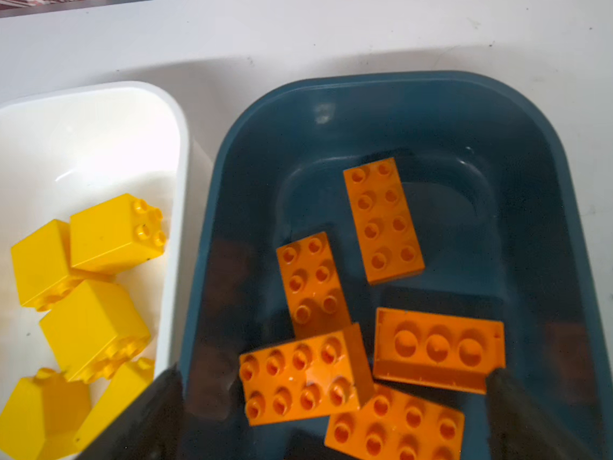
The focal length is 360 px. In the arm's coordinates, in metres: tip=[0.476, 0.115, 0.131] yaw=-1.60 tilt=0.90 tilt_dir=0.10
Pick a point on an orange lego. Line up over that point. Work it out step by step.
Orange lego: pixel (441, 351)
Spot straight below the gripper: (365, 373)
Gap right in the picture ≈ 0.038 m
Gap up in the picture ≈ 0.009 m
Picture right, in the arm's axes = (cos(yaw), sin(yaw)) = (cos(-1.60), sin(-1.60)) = (-0.029, -1.000)
Picture up, in the arm's axes = (-sin(yaw), cos(yaw)) = (1.000, -0.029)
Move = gap right × picture right + gap up × picture up = 0.038 × (-0.029, -1.000) + 0.009 × (1.000, -0.029) = (0.008, -0.038) m
Target = tip + move = (0.476, 0.115) + (0.008, -0.038) = (0.484, 0.077) m
Distance to move = √(0.008² + (-0.038)²) = 0.039 m
Lined up before moving (within 0.02 m)? 0.039 ≥ 0.02, so no
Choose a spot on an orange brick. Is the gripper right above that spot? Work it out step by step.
Orange brick: pixel (391, 250)
Spot straight below the gripper: (365, 373)
Gap right in the picture ≈ 0.015 m
Gap up in the picture ≈ 0.056 m
Picture right, in the arm's axes = (cos(yaw), sin(yaw)) = (cos(-1.60), sin(-1.60)) = (-0.029, -1.000)
Picture up, in the arm's axes = (-sin(yaw), cos(yaw)) = (1.000, -0.029)
Move = gap right × picture right + gap up × picture up = 0.015 × (-0.029, -1.000) + 0.056 × (1.000, -0.029) = (0.056, -0.017) m
Target = tip + move = (0.476, 0.115) + (0.056, -0.017) = (0.532, 0.098) m
Distance to move = √(0.056² + (-0.017)²) = 0.059 m
Lined up (within 0.02 m)? 0.059 ≥ 0.02, so no
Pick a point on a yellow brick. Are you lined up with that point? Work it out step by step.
Yellow brick: pixel (94, 326)
Spot straight below the gripper: (365, 373)
Gap right in the picture ≈ -0.148 m
Gap up in the picture ≈ 0.020 m
Picture right, in the arm's axes = (cos(yaw), sin(yaw)) = (cos(-1.60), sin(-1.60)) = (-0.029, -1.000)
Picture up, in the arm's axes = (-sin(yaw), cos(yaw)) = (1.000, -0.029)
Move = gap right × picture right + gap up × picture up = -0.148 × (-0.029, -1.000) + 0.020 × (1.000, -0.029) = (0.024, 0.147) m
Target = tip + move = (0.476, 0.115) + (0.024, 0.147) = (0.500, 0.262) m
Distance to move = √(0.024² + 0.147²) = 0.149 m
Lined up (within 0.02 m)? 0.149 ≥ 0.02, so no
